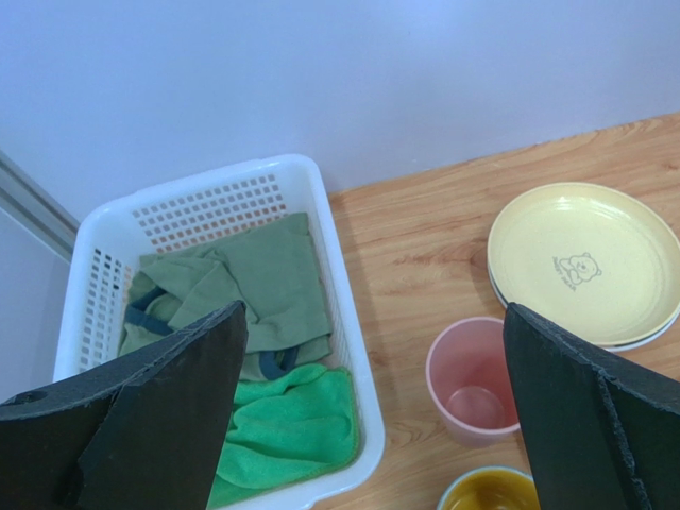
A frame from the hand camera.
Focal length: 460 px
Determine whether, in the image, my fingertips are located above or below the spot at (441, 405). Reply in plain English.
The fingertips appear above the spot at (441, 405) in the image.
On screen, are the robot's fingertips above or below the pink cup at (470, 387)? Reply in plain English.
The robot's fingertips appear above the pink cup at (470, 387) in the image.
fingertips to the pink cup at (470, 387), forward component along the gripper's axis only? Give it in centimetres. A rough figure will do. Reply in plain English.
The gripper's remaining advance to be level with the pink cup at (470, 387) is 11 centimetres.
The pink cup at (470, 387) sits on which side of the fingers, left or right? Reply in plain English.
The pink cup at (470, 387) is positioned to the gripper's right.
